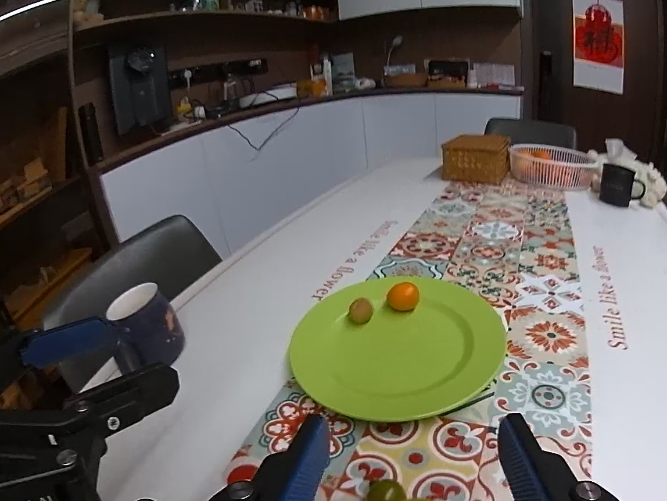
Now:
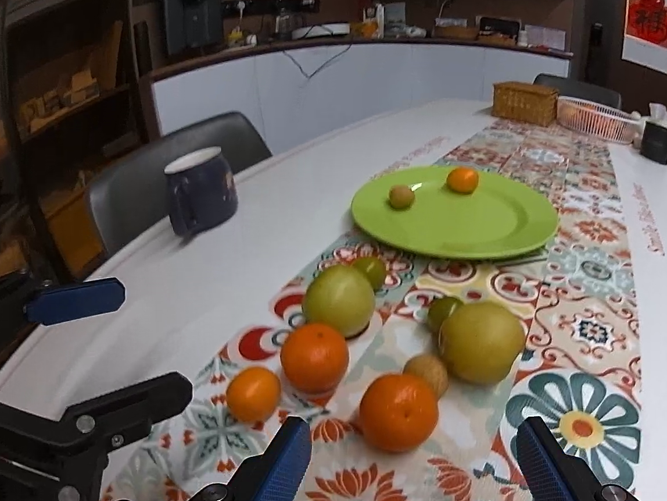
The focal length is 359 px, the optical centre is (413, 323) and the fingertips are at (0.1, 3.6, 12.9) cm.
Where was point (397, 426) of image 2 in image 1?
out of view
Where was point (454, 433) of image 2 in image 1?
out of view
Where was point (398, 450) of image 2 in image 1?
out of view
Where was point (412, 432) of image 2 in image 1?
out of view
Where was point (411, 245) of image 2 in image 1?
[349, 410]
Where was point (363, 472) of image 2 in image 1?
out of view
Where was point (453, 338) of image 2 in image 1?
out of view
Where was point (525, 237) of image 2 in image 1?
[469, 378]
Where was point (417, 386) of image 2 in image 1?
out of view
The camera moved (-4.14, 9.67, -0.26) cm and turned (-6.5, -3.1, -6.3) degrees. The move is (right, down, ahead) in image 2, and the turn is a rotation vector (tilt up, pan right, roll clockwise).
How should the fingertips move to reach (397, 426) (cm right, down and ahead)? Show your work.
Match in image 1: out of view, so can't triangulate
Estimated depth ≈ 16.6 cm
Right of the camera = (x - centre x) × depth / focal length = (397 - 413) × 16.6 / 359 = -0.7 cm
Down from the camera = (y - centre y) × depth / focal length = (426 - 323) × 16.6 / 359 = 4.8 cm
From the fingertips = (right, down, depth) - fingertips = (-0.7, 4.8, 16.6) - (0.1, 3.6, 12.9) = (-0.8, 1.2, 3.7) cm
Between the fingers? no
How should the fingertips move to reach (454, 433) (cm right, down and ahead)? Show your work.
Match in image 1: out of view, so can't triangulate
Estimated depth ≈ 19.3 cm
Right of the camera ≈ 2.3 cm
Down from the camera ≈ 6.1 cm
From the fingertips = (right, down, depth) - fingertips = (2.3, 6.1, 19.3) - (0.1, 3.6, 12.9) = (2.2, 2.5, 6.4) cm
Between the fingers? no
